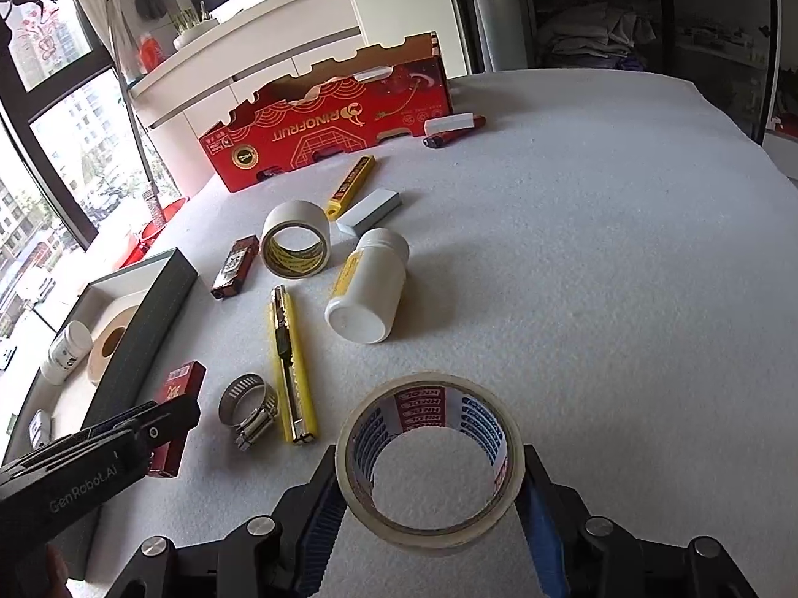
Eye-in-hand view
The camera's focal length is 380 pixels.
- Is the small white bottle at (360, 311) narrow enough to be grasped by fingers that can open only to 5 centimetres?
- Yes.
- Is the red carton at (367, 99) positioned nearer to the camera than the small white bottle, or farther away from it? Answer with closer or farther.
- Farther.
- Where is the red carton at (367, 99) relative to the red box at (187, 378) in the image, left or right?
- Right.
- in the frame, does the red box at (187, 378) sit left or right of the small white bottle?
- Left.
